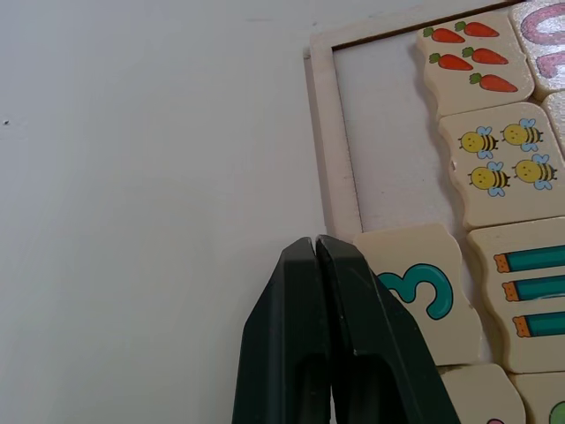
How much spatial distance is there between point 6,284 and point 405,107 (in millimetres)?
165

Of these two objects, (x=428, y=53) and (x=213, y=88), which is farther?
(x=213, y=88)

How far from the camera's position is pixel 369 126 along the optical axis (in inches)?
4.59

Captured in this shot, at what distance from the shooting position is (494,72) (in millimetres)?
108

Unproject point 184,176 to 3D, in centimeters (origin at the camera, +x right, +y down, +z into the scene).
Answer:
(-3.8, -1.4, 13.1)

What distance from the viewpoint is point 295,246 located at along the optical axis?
0.316 ft

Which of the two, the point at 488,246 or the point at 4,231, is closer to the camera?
the point at 488,246

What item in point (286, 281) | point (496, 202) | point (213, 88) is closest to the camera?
point (286, 281)

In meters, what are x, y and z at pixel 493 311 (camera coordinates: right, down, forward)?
(0.053, 0.025, 0.087)

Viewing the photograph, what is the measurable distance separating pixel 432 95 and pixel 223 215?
0.262 feet

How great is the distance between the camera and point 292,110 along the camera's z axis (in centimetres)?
12.8

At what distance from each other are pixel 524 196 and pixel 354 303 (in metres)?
0.06

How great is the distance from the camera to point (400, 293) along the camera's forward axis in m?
0.09

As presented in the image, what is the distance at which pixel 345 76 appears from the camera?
4.98 inches

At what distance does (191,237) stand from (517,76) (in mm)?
117

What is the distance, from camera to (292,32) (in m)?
0.14

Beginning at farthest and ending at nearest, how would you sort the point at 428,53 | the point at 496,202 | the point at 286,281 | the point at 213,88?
the point at 213,88
the point at 428,53
the point at 496,202
the point at 286,281

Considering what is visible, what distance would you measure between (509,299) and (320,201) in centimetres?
5.8

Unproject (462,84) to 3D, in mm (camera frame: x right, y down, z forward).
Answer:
(57, -41, 109)

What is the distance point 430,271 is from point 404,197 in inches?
0.92

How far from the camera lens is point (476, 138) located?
4.04 inches

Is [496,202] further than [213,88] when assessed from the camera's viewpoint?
No

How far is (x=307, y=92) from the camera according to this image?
129 millimetres
